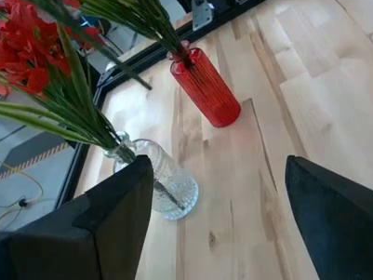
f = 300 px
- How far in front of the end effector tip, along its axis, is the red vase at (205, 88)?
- 297 mm
